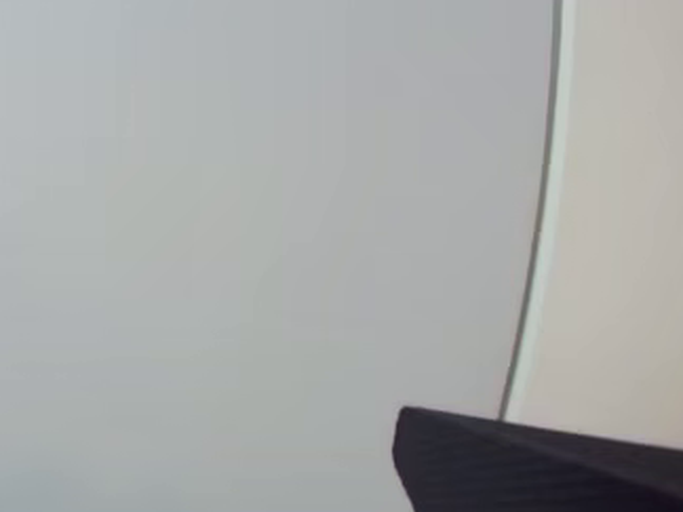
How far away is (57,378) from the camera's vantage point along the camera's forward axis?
0.423 metres

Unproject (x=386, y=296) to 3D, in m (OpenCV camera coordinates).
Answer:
(0.033, 0.029, 0.524)

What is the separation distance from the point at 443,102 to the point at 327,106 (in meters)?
0.097

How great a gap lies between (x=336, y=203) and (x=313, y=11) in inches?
5.16

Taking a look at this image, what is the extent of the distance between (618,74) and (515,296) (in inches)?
8.54

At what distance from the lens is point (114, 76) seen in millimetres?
413

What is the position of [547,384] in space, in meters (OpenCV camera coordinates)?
(0.180, 0.109, 0.602)

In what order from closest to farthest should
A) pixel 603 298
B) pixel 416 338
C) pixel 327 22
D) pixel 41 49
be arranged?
1. pixel 41 49
2. pixel 327 22
3. pixel 416 338
4. pixel 603 298

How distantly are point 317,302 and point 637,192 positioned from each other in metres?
0.328

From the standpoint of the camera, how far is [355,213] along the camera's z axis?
50.4 cm

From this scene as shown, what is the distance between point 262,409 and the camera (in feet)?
1.617

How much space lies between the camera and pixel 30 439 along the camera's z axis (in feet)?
1.375

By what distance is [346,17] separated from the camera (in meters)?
0.482

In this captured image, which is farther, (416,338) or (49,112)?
(416,338)

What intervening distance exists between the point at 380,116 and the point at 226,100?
0.376 ft

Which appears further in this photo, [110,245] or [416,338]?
[416,338]

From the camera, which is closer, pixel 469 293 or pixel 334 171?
pixel 334 171

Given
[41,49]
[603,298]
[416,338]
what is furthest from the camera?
[603,298]

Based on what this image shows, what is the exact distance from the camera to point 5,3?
376 millimetres

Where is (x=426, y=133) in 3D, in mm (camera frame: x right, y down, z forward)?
(64, -88, 524)

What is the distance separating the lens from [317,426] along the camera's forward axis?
0.515 metres

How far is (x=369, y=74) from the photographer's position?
0.496 meters

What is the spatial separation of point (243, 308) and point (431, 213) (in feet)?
0.516
